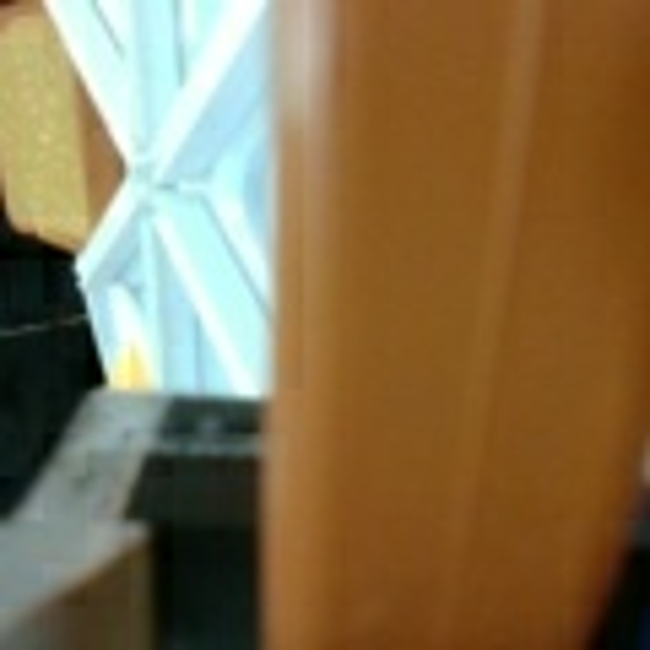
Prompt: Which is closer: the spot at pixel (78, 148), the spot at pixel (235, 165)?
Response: the spot at pixel (235, 165)

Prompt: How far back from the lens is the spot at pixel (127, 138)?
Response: 202 mm

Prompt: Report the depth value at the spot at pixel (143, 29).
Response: 182 mm

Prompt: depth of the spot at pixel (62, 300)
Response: 671 mm

